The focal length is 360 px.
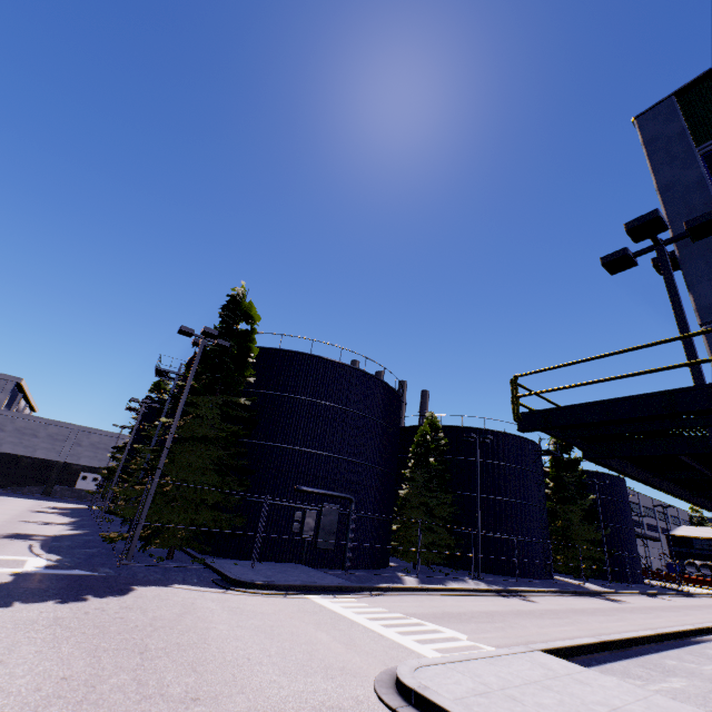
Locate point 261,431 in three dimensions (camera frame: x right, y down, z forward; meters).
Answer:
(-5.63, 4.50, 21.31)

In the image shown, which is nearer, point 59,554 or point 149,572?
point 149,572

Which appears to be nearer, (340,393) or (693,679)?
(693,679)

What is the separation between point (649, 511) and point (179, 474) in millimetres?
94985

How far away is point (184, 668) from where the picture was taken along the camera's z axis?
6309 mm

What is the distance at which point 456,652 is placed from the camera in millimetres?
9164

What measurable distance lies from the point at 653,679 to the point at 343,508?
47.8 feet

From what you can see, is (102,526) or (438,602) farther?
(102,526)

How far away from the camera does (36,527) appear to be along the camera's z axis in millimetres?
20906

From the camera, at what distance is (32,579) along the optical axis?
10461mm

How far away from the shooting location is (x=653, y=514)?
7569 cm

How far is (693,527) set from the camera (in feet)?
240

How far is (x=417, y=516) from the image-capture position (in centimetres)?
2598

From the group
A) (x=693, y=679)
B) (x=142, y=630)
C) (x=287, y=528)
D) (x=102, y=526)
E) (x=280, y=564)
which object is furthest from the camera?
(x=102, y=526)

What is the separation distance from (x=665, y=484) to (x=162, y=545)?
19.3 metres

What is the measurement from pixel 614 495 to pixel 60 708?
56277mm

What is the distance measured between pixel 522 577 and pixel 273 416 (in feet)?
84.2

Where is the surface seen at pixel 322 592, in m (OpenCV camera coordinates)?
(-1.31, 9.14, 13.76)

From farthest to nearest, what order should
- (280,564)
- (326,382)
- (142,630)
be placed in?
(326,382), (280,564), (142,630)

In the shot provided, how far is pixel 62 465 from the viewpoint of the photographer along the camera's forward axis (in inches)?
2168

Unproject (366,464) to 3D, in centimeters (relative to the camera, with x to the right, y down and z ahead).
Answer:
(69, 711, 2333)

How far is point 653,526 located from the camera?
7356cm

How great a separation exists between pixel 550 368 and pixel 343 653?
780 centimetres
